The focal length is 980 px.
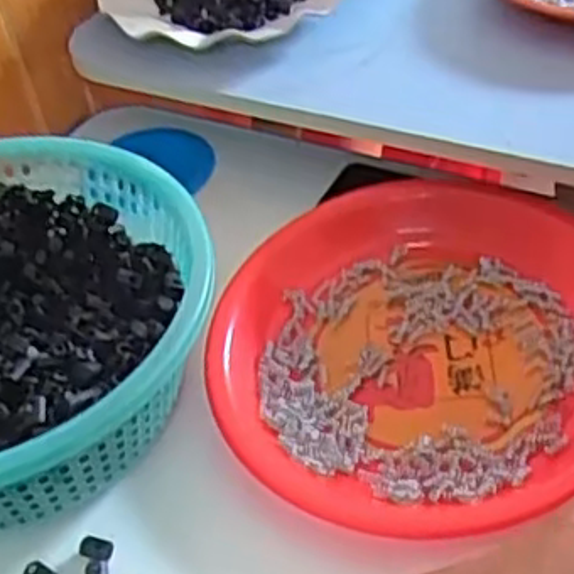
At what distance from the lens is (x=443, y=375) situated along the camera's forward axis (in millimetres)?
522

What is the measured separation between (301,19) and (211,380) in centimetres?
28.7

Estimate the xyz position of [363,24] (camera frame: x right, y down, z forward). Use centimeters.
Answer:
(5.3, -18.1, 67.5)

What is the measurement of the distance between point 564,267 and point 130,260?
24.7 centimetres

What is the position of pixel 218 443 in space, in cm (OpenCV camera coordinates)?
(-3.5, 8.0, 50.1)

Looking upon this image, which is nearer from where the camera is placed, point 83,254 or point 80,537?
point 80,537

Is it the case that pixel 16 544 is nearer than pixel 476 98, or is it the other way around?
pixel 16 544

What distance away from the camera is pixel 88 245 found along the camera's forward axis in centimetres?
59.1

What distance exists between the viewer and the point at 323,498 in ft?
1.555

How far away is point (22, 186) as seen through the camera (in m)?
0.602

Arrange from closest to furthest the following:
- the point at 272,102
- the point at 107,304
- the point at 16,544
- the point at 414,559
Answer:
the point at 414,559
the point at 16,544
the point at 107,304
the point at 272,102

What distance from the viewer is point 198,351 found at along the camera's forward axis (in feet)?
1.752

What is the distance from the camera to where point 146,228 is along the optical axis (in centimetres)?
57.2

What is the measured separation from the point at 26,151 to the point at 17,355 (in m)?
0.156

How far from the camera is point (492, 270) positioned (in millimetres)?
564

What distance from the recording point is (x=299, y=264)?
58.9 centimetres

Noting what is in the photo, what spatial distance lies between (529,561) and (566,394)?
25.9 cm

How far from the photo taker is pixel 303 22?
2.218 feet

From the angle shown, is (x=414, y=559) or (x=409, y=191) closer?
(x=414, y=559)

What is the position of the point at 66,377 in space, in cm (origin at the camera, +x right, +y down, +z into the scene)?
(-10.5, 4.3, 47.2)

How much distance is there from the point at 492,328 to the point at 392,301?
0.061 metres

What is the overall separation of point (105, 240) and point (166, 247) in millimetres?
52

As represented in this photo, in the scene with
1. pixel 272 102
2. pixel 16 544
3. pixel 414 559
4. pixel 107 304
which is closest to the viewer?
pixel 414 559
